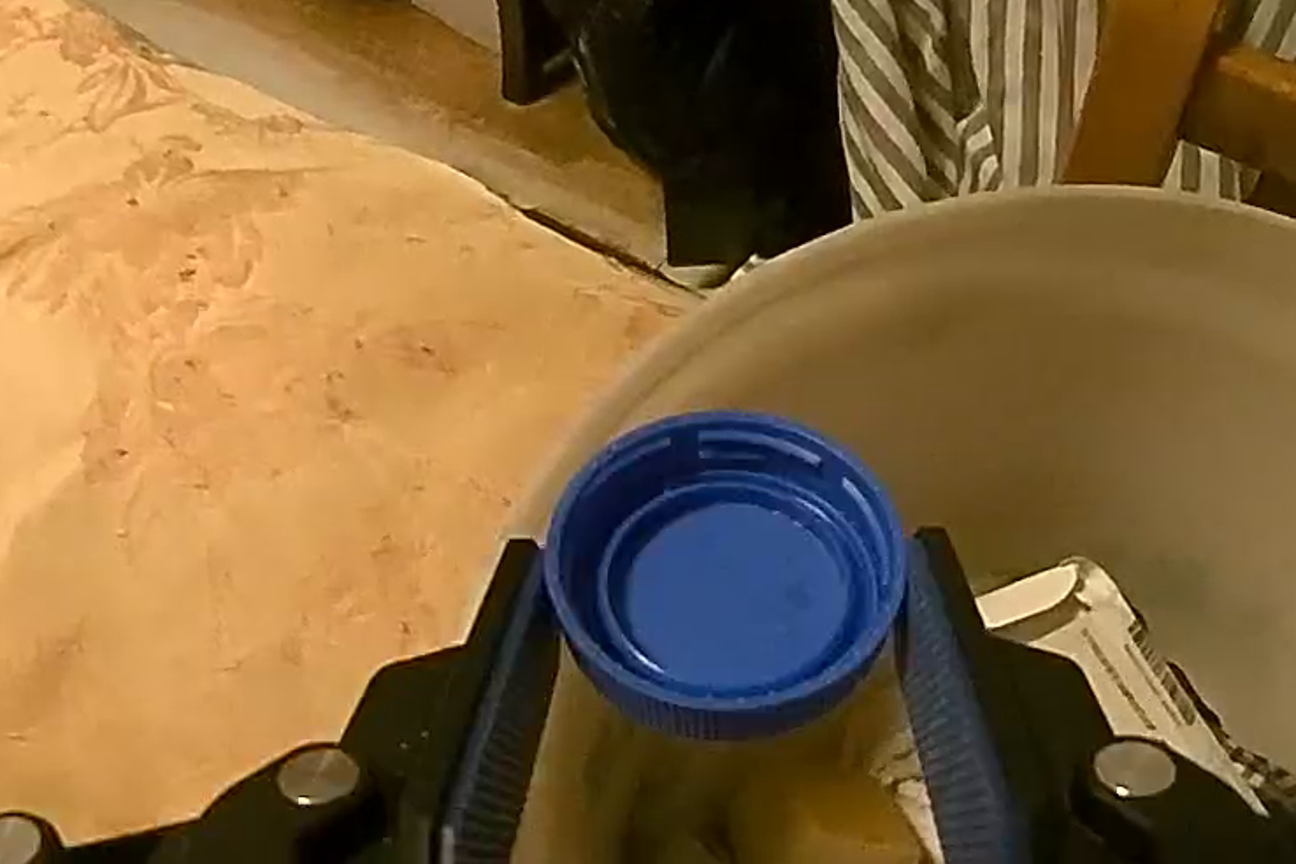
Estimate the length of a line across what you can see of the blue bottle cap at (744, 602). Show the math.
Physical size ≈ 3.8 cm
Opposite edges: (655, 424), (806, 725)
Size in pixels = √((806 - 655)² + (725 - 424)²) = 337 px
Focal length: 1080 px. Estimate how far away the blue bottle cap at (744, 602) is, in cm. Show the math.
Distance from the camera = focal length × physical size / size in pixels = 1080 × 3.8 / 337 = 12.2 cm
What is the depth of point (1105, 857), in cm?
7.1
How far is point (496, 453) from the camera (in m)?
0.228
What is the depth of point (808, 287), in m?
0.218
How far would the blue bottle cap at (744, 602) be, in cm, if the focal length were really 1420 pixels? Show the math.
Distance from the camera = focal length × physical size / size in pixels = 1420 × 3.8 / 337 = 16.0 cm
